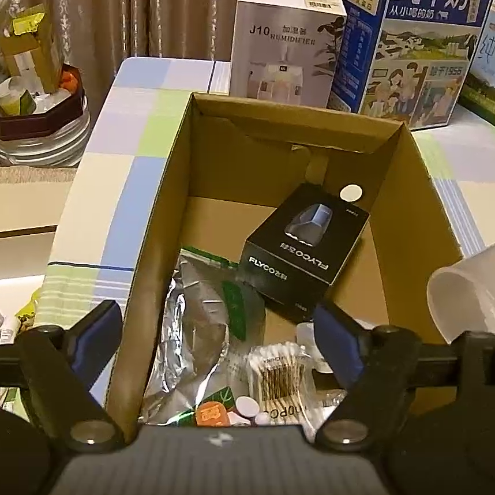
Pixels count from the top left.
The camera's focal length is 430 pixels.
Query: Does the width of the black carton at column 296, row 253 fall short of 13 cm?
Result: Yes.
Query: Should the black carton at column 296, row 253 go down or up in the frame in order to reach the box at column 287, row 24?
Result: Up.
